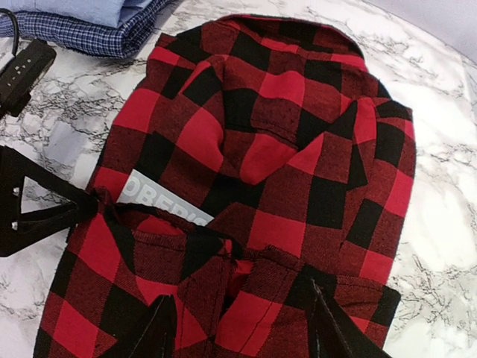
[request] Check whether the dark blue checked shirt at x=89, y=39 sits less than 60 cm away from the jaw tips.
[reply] yes
